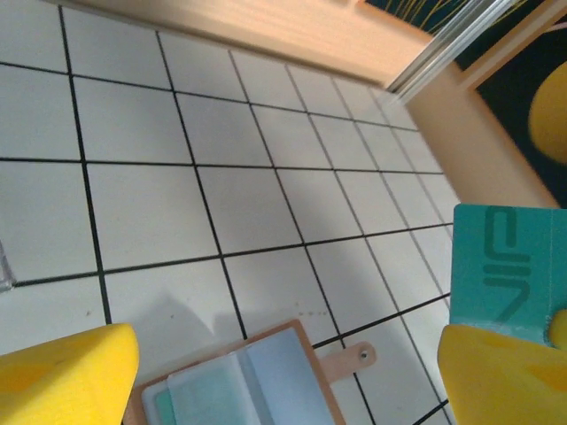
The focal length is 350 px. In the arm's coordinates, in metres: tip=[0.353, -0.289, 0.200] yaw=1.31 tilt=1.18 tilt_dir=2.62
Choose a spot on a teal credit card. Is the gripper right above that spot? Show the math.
Teal credit card: at (508, 274)
Where the gripper would land: (126, 416)
Gap right in the image ≈ 0.107 m
Gap up in the image ≈ 0.043 m
Image right, in the arm's axes = (cos(yaw), sin(yaw)) = (cos(1.31), sin(1.31)) = (0.258, 0.966)
Image up, in the arm's axes = (-sin(yaw), cos(yaw)) = (-0.966, 0.258)
Move = gap right * image right + gap up * image up = 0.107 * (0.258, 0.966) + 0.043 * (-0.966, 0.258) = (-0.014, 0.114) m
New position = tip + move = (0.353, -0.289) + (-0.014, 0.114) = (0.339, -0.175) m
Distance to move = sqrt((-0.014)^2 + 0.114^2) = 0.115 m
Lined up (within 0.02 m)? 0.115 >= 0.02, so no
